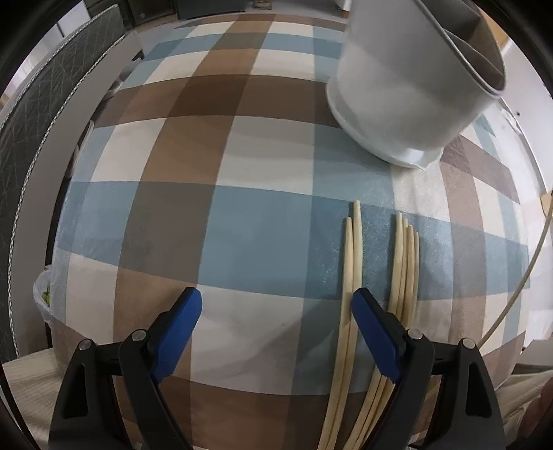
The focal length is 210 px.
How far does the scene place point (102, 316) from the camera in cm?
10.8

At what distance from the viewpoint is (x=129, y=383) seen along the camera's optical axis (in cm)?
4.3

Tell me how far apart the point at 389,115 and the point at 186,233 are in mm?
146

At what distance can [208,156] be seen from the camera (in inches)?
5.47

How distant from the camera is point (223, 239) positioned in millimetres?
126

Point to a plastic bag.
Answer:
(43,294)

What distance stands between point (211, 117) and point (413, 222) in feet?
0.584

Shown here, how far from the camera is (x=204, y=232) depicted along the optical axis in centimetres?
12.6

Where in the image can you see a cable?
(532, 262)

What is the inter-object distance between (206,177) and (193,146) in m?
0.031

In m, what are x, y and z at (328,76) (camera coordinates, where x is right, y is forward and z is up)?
(0.054, 0.169, 0.164)

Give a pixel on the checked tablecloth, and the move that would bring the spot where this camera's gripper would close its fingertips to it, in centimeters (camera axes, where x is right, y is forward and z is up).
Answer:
(214, 166), offset (-4.2, 0.7, 8.3)

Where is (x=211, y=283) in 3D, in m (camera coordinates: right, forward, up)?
(-0.038, 0.120, -0.028)

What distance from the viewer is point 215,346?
0.111m

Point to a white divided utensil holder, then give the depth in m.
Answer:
[408, 90], 0.077 m

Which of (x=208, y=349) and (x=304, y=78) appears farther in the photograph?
(x=304, y=78)

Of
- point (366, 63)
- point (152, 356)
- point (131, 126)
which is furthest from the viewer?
point (131, 126)

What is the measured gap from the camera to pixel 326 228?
5.14 inches

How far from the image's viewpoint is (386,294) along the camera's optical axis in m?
0.122

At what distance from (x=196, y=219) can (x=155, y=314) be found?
67 mm

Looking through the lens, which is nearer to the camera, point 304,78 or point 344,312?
point 344,312
